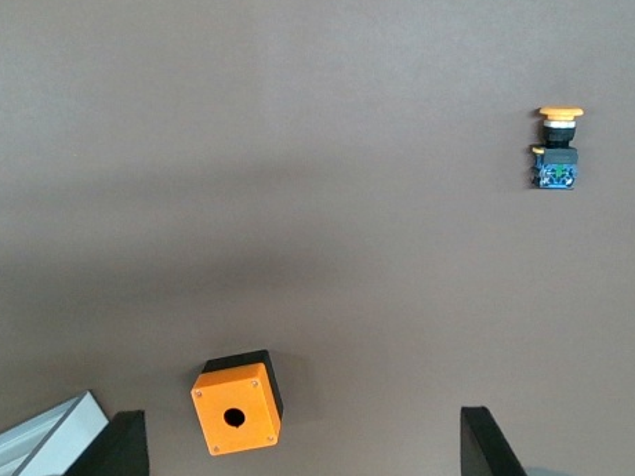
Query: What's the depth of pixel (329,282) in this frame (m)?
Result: 0.568 m.
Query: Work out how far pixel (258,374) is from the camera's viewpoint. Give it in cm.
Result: 54.5 cm or so.
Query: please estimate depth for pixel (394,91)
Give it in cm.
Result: Depth: 51.4 cm.
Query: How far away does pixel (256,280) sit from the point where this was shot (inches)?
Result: Approximately 22.5 in.
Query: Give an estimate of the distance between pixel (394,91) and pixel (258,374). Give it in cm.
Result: Best guess: 31.2 cm.
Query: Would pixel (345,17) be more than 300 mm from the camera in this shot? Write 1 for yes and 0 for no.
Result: 1
